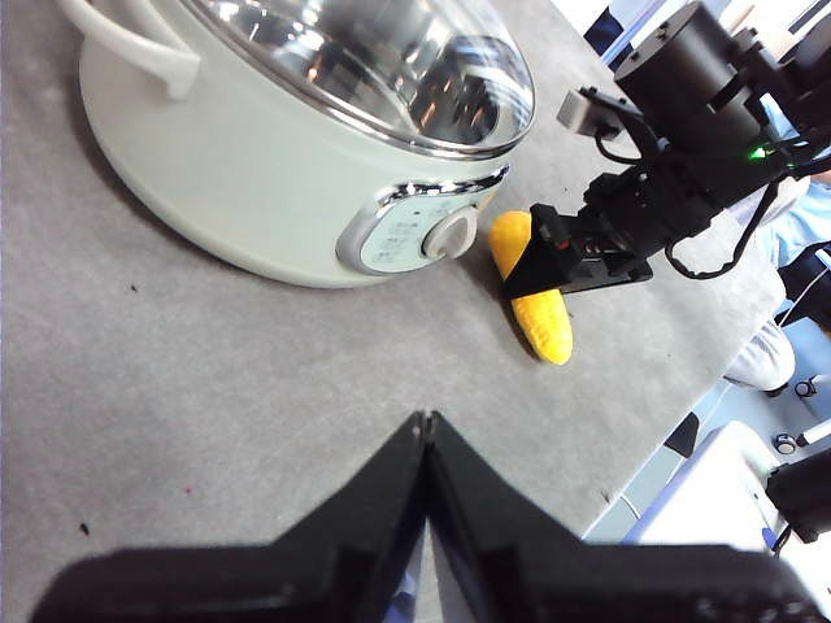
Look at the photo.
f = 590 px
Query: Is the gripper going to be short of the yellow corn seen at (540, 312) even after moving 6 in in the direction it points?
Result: Yes
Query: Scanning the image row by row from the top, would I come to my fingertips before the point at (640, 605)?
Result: Yes
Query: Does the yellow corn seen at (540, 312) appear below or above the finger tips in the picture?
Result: Above
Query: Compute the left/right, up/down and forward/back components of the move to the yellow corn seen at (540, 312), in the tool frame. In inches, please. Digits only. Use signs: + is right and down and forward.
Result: (+3.4, +3.4, +12.5)
